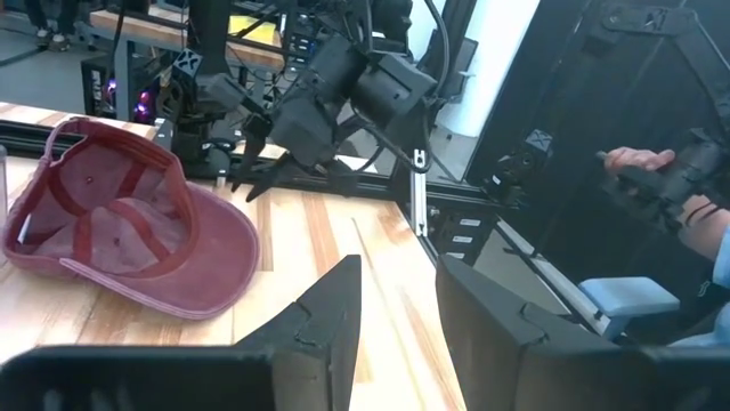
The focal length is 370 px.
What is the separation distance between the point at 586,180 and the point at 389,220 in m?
1.965

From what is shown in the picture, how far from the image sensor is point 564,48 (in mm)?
2342

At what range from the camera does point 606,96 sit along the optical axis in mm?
2034

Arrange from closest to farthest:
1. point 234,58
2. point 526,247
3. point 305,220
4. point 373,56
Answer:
point 373,56, point 305,220, point 234,58, point 526,247

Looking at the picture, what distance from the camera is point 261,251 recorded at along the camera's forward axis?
1.543ft

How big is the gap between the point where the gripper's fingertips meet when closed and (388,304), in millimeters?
352

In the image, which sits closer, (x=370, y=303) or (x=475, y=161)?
(x=370, y=303)

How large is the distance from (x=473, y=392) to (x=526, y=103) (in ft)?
9.586

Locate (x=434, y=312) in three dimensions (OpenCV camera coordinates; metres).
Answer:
(0.082, 0.128, 0.457)

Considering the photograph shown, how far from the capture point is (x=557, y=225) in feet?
7.675

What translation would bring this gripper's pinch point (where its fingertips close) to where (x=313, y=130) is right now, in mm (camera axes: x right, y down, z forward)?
(-61, -93, 240)

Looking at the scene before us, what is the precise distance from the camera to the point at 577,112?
2212 millimetres

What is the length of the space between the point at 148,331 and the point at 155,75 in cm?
255.1

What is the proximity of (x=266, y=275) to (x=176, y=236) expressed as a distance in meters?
0.117

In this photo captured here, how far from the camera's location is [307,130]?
1.137 ft

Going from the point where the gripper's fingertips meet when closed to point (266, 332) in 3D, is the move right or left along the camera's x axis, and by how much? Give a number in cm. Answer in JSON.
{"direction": "left", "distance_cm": 2.7}

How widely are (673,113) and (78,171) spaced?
7.306 ft

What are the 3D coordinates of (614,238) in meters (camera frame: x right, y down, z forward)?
(1.336, 0.157, 1.982)

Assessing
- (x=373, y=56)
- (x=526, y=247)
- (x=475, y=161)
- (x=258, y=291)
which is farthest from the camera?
(x=475, y=161)

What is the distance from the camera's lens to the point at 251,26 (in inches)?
73.09

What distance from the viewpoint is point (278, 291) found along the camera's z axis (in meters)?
0.418

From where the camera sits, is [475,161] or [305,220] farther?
[475,161]

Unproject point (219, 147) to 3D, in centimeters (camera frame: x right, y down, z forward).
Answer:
(-24.1, -10.0, 60.2)

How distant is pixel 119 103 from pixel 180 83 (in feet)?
5.210

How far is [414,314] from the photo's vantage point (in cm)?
44.3

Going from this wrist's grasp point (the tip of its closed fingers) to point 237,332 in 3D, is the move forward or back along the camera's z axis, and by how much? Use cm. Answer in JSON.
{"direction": "forward", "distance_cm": 24.6}

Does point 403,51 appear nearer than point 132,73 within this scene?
Yes
